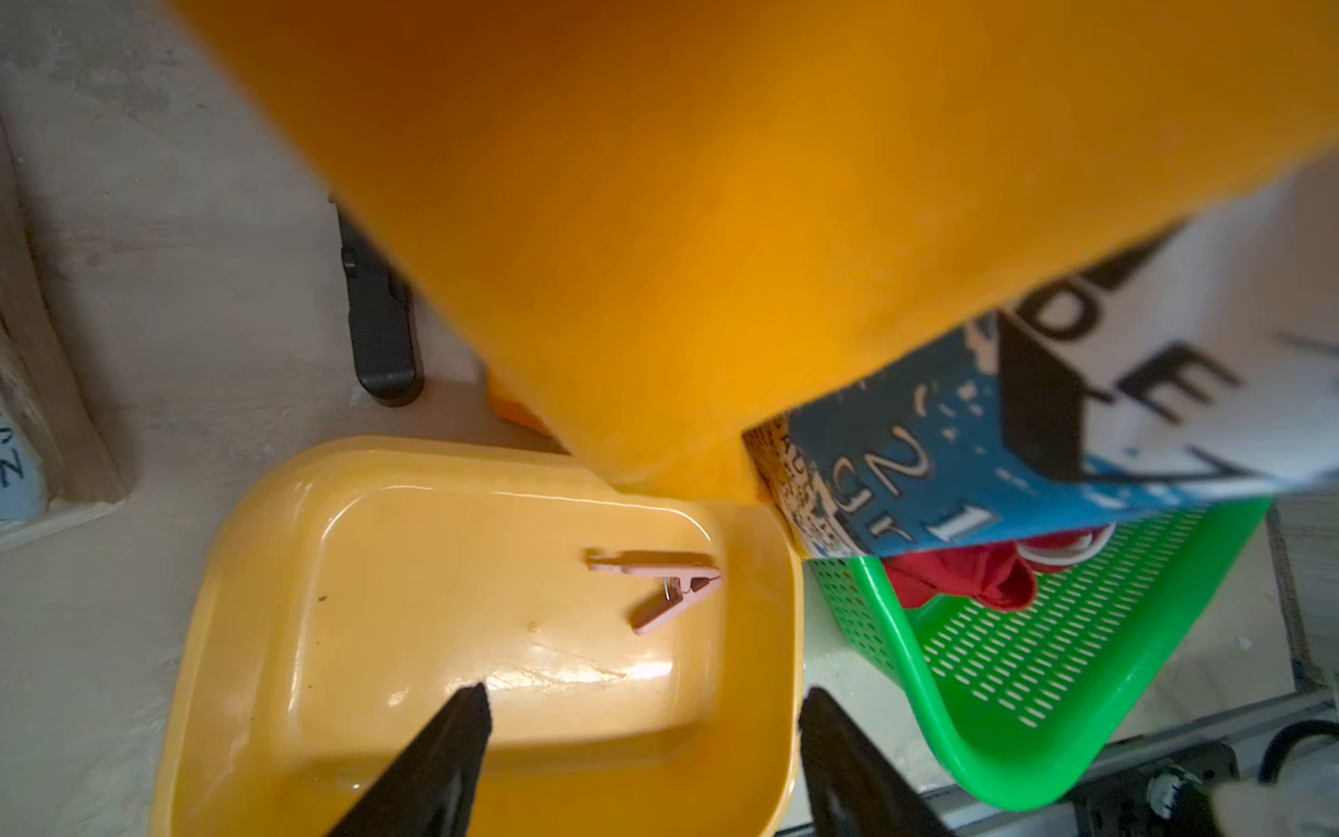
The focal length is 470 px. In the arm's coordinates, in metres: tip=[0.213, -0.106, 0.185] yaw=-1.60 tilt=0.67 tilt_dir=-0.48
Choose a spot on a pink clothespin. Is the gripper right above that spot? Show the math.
Pink clothespin: pixel (691, 589)
Where the gripper would land: (549, 547)
Error right in the picture ≈ 0.076 m
Error up in the picture ≈ -0.023 m
Picture right, in the arm's axes = (cos(yaw), sin(yaw)) = (cos(-1.60), sin(-1.60)) = (-0.029, -1.000)
Picture up, in the arm's axes = (-sin(yaw), cos(yaw)) = (1.000, -0.029)
Move = error right * picture right + error up * picture up = 0.076 * (-0.029, -1.000) + (-0.023) * (1.000, -0.029) = (-0.025, -0.075) m
New position = tip + move = (0.213, -0.106) + (-0.025, -0.075) = (0.188, -0.181) m
Length of the move = sqrt((-0.025)^2 + (-0.075)^2) = 0.079 m
Lined up (within 0.02 m)? 0.079 >= 0.02, so no
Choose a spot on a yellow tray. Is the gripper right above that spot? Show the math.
Yellow tray: pixel (406, 580)
Where the gripper would land: (549, 547)
Error right in the picture ≈ -0.067 m
Error up in the picture ≈ -0.012 m
Picture right, in the arm's axes = (cos(yaw), sin(yaw)) = (cos(-1.60), sin(-1.60)) = (-0.029, -1.000)
Picture up, in the arm's axes = (-sin(yaw), cos(yaw)) = (1.000, -0.029)
Move = error right * picture right + error up * picture up = -0.067 * (-0.029, -1.000) + (-0.012) * (1.000, -0.029) = (-0.010, 0.067) m
New position = tip + move = (0.213, -0.106) + (-0.010, 0.067) = (0.203, -0.039) m
Length of the move = sqrt((-0.010)^2 + 0.067^2) = 0.068 m
Lined up (within 0.02 m)? 0.068 >= 0.02, so no
